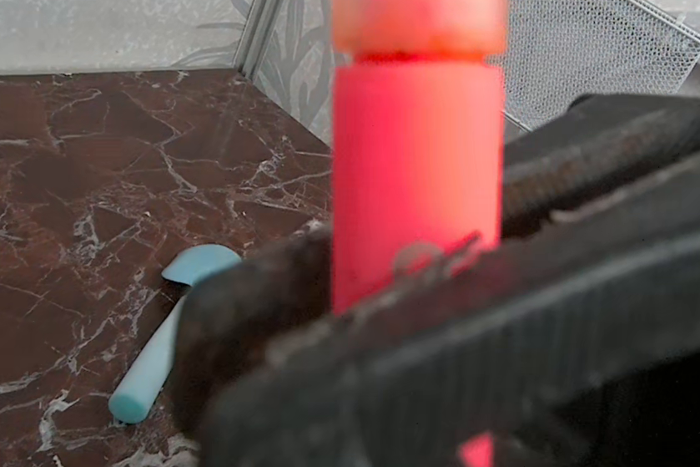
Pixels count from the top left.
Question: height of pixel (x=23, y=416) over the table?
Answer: ~0.0 cm

